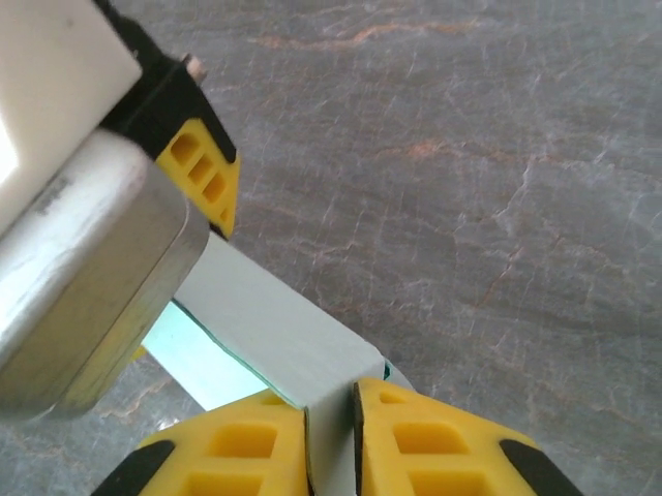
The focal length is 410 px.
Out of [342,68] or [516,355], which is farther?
[342,68]

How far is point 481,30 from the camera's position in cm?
27.0

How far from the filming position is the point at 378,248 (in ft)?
0.760

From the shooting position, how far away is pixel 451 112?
0.252 m

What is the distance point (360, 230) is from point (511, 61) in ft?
0.479

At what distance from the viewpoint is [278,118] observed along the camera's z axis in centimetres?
28.9

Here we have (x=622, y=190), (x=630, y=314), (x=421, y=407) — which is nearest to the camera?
(x=421, y=407)

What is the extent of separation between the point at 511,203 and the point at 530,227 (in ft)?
0.057

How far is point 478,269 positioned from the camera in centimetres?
21.2

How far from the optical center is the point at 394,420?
0.229 ft

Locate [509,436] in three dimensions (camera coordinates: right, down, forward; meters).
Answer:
(0.028, 0.031, 0.064)

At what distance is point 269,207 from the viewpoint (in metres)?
0.263

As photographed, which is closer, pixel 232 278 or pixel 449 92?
pixel 232 278

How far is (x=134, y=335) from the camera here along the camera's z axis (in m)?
0.067

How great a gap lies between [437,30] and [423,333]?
0.688 ft

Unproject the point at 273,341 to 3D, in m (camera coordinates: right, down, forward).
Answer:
(-0.014, 0.022, 0.090)

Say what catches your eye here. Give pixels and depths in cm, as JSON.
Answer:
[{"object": "box", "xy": [274, 326], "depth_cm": 9.5}]

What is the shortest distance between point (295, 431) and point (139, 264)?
0.120ft
